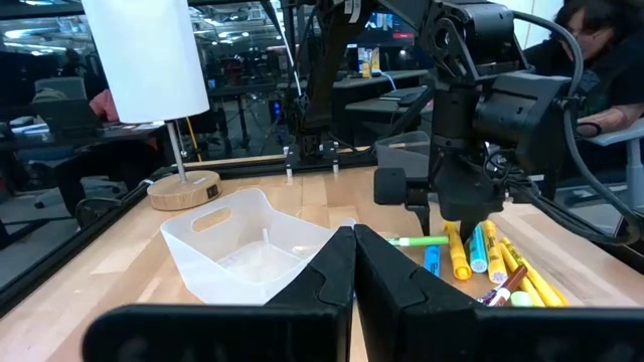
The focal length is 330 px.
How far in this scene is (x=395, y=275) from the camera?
70mm

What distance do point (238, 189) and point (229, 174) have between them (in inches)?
3.53

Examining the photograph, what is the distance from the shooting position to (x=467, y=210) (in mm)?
344

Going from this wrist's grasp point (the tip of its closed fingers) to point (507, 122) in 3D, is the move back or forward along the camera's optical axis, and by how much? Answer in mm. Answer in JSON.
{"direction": "forward", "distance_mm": 186}

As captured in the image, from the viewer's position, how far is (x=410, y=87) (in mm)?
1409

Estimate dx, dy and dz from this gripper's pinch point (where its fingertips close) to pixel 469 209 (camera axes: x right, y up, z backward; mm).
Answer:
(142, -7, -232)

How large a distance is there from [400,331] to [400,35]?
168.8 cm

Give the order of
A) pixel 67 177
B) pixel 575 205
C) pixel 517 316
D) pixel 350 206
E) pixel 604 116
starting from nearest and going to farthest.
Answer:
pixel 517 316 → pixel 350 206 → pixel 604 116 → pixel 575 205 → pixel 67 177

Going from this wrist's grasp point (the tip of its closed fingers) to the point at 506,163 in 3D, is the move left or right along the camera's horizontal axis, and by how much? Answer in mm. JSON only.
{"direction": "right", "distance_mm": 176}

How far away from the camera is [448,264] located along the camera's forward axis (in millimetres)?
398

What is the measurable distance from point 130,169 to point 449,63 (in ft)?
7.688

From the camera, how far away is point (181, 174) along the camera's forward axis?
2.141ft

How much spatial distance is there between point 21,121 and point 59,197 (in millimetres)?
750

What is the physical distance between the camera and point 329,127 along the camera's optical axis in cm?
73.6

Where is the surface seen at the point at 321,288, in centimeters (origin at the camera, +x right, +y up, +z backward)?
(-0.1, -2.1, -6.4)

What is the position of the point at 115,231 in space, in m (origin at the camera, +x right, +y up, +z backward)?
(-0.352, -0.079, -0.543)

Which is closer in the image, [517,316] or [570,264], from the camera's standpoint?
[517,316]

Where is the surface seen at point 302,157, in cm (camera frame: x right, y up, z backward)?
(-5.3, 6.4, -77.0)

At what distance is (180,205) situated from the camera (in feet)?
1.994

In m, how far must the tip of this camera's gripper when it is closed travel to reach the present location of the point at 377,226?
0.399

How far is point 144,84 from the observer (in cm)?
52.5

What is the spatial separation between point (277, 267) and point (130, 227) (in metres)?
0.307

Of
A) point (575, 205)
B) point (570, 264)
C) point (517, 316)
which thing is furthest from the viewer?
point (575, 205)

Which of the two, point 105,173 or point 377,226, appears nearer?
point 377,226

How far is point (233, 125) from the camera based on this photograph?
10.815 feet

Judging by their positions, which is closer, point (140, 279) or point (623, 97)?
point (140, 279)

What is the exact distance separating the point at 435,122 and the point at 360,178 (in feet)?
1.117
